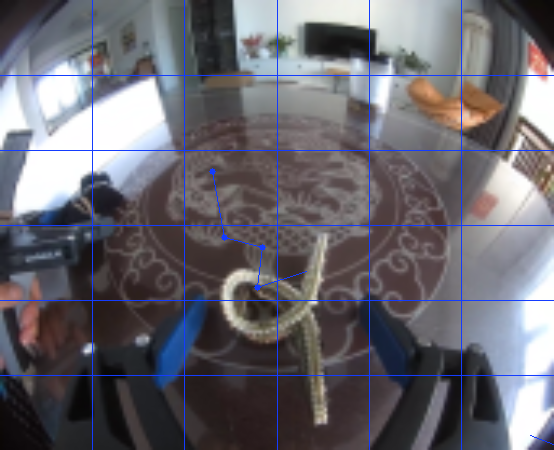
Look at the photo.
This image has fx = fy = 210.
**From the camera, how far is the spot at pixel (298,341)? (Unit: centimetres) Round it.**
9 cm.

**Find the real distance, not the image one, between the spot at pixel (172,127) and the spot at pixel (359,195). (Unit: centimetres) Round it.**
33 cm.

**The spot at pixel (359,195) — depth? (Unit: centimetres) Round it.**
18 cm.

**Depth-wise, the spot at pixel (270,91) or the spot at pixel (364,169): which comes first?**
The spot at pixel (364,169).

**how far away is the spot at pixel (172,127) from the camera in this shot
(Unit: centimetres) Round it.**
31 cm.

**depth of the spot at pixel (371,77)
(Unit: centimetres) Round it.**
26 cm.

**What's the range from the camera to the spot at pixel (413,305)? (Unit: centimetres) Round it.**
12 cm.

